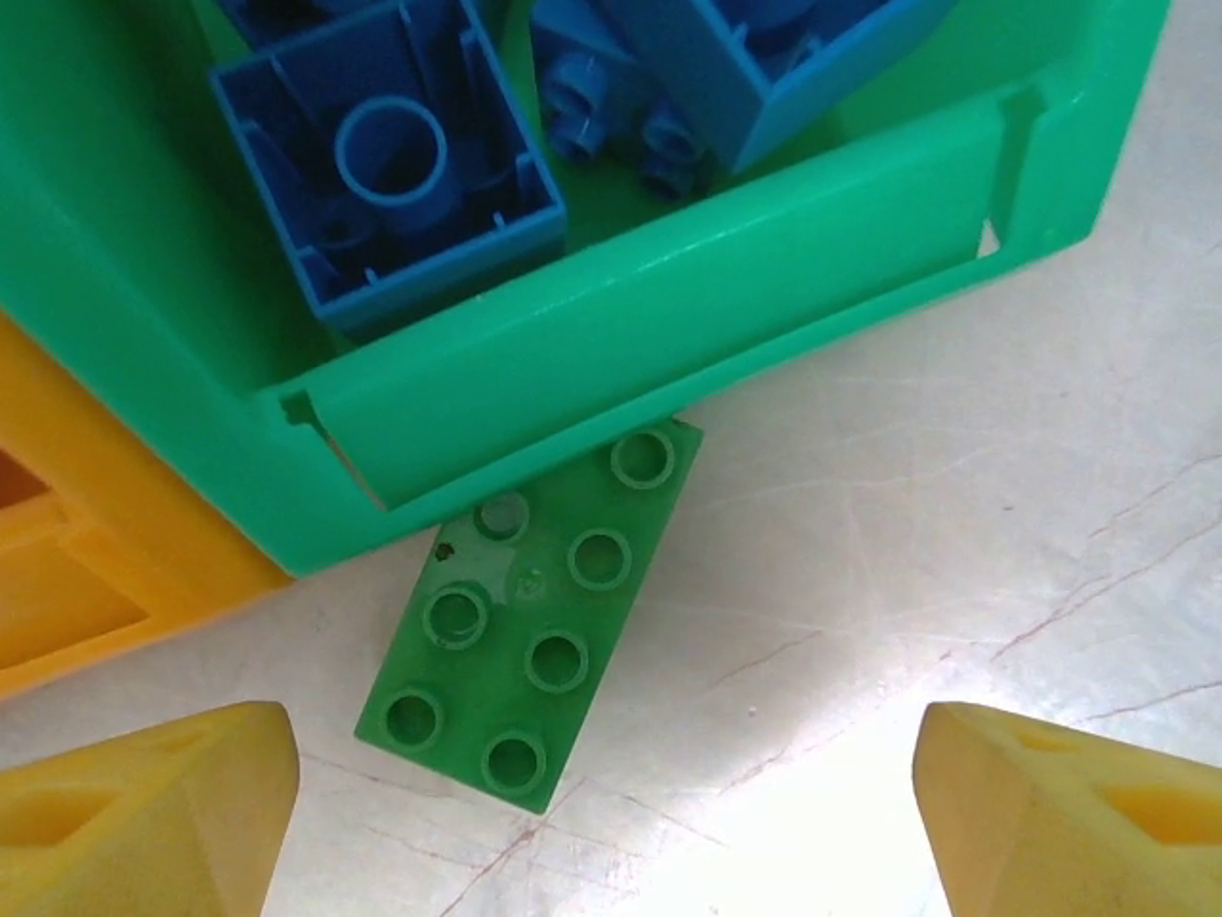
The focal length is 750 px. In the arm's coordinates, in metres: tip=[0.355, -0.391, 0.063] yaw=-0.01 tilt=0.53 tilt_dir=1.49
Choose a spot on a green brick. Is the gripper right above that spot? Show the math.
Green brick: pixel (535, 621)
Spot straight below the gripper: (599, 696)
Gap right in the image ≈ -0.009 m
Gap up in the image ≈ 0.012 m
Image right, in the arm's axes = (cos(yaw), sin(yaw)) = (cos(-0.01), sin(-0.01)) = (1.000, -0.010)
Image up, in the arm's axes = (-sin(yaw), cos(yaw)) = (0.010, 1.000)
Move = gap right * image right + gap up * image up = -0.009 * (1.000, -0.010) + 0.012 * (0.010, 1.000) = (-0.009, 0.012) m
Target = tip + move = (0.355, -0.391) + (-0.009, 0.012) = (0.346, -0.379) m
Distance to move = sqrt((-0.009)^2 + 0.012^2) = 0.015 m
Lined up (within 0.02 m)? 0.015 < 0.02, so yes
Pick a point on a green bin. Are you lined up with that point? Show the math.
Green bin: pixel (669, 325)
Spot straight below the gripper: (599, 696)
Gap right in the image ≈ 0.008 m
Gap up in the image ≈ 0.052 m
Image right, in the arm's axes = (cos(yaw), sin(yaw)) = (cos(-0.01), sin(-0.01)) = (1.000, -0.010)
Image up, in the arm's axes = (-sin(yaw), cos(yaw)) = (0.010, 1.000)
Move = gap right * image right + gap up * image up = 0.008 * (1.000, -0.010) + 0.052 * (0.010, 1.000) = (0.009, 0.052) m
Target = tip + move = (0.355, -0.391) + (0.009, 0.052) = (0.364, -0.339) m
Distance to move = sqrt(0.009^2 + 0.052^2) = 0.053 m
Lined up (within 0.02 m)? 0.053 >= 0.02, so no
